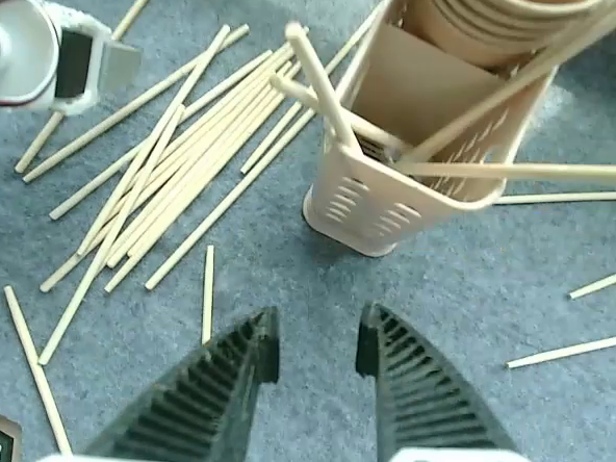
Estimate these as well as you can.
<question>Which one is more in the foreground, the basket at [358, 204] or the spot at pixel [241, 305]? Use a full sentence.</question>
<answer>Of the basket at [358, 204] and the spot at pixel [241, 305], the one in front from the camera's view is the basket at [358, 204].</answer>
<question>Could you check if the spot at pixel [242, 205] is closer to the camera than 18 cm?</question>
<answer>no</answer>
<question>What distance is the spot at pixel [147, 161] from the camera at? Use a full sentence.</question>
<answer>Along the camera's viewing axis, the spot at pixel [147, 161] is 33.1 cm out.</answer>
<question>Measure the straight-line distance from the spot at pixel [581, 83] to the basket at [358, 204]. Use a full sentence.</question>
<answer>As the crow flies, the spot at pixel [581, 83] to the basket at [358, 204] is 24.9 cm.</answer>
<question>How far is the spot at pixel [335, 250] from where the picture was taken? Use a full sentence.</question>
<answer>The photo places the spot at pixel [335, 250] at a depth of 33.0 cm.</answer>
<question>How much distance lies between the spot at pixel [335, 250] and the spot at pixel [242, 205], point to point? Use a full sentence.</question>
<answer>The straight-line distance between the spot at pixel [335, 250] and the spot at pixel [242, 205] is 7.3 cm.</answer>
